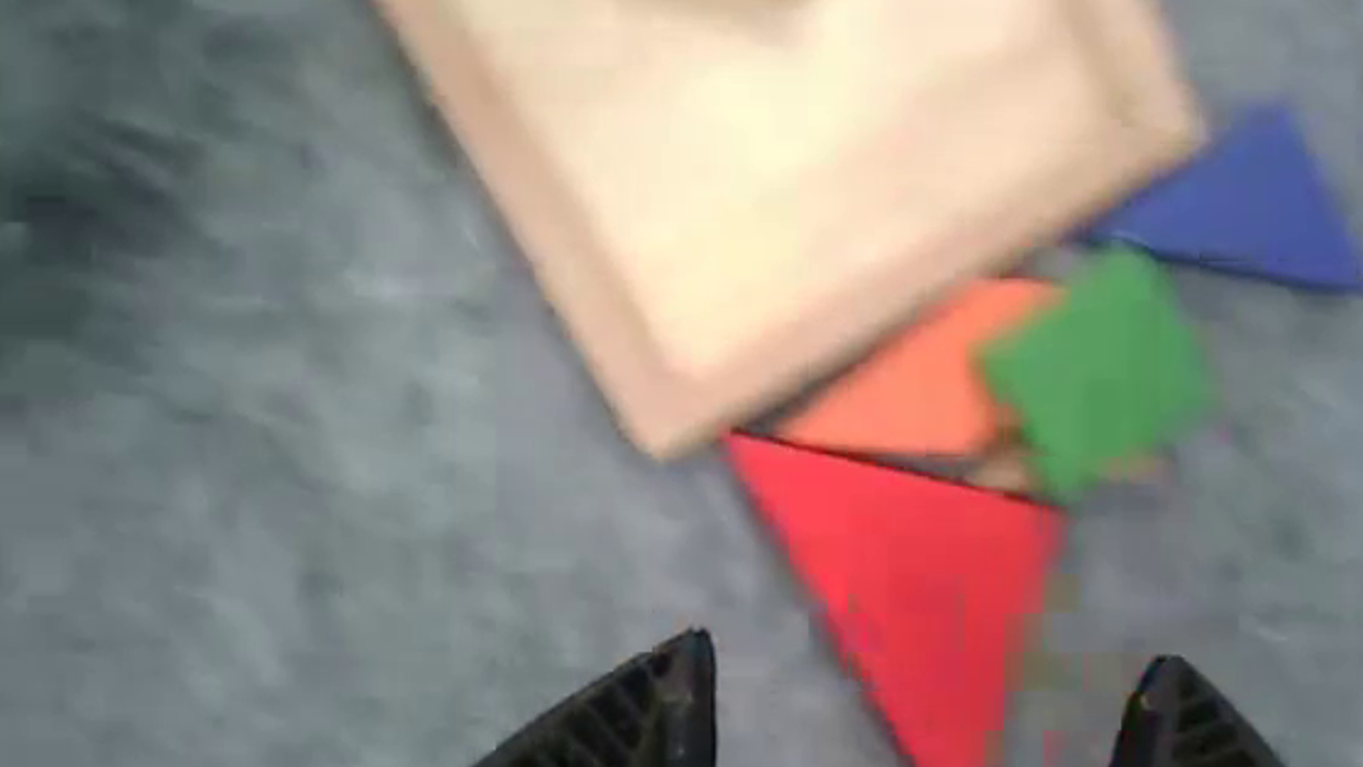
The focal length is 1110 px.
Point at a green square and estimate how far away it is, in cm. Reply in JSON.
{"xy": [1102, 379], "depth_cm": 20.9}
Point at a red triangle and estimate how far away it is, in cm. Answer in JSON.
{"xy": [929, 570], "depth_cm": 21.3}
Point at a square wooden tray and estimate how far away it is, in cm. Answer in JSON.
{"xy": [738, 177], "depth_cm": 20.8}
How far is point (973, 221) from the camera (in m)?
0.211
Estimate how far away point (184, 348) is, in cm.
19.4
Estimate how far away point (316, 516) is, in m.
0.200
